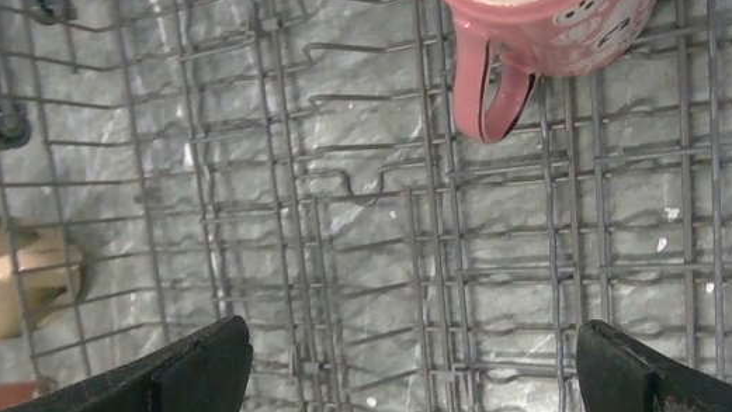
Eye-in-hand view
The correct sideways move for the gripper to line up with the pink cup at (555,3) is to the right.
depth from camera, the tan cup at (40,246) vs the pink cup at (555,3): farther
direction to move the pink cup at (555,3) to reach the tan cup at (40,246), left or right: left
